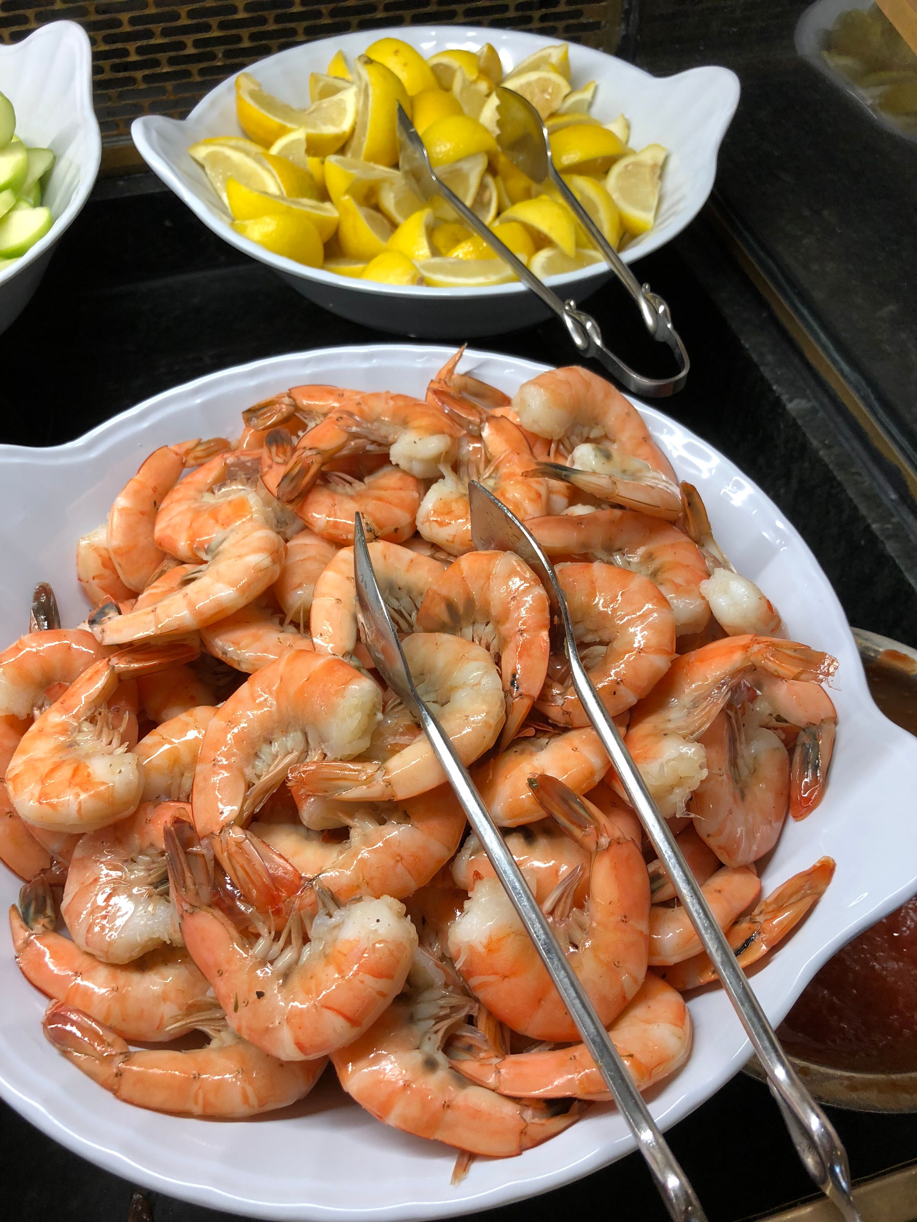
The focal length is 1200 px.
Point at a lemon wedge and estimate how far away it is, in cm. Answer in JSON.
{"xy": [280, 208], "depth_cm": 61.2}
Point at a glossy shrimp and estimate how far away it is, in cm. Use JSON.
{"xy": [181, 1071], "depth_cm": 39.8}
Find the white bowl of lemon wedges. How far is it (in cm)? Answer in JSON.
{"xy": [367, 212], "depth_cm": 63.8}
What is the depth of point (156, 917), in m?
0.42
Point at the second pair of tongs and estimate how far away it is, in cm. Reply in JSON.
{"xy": [542, 168], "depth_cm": 64.7}
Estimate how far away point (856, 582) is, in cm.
59.5
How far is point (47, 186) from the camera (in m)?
0.65
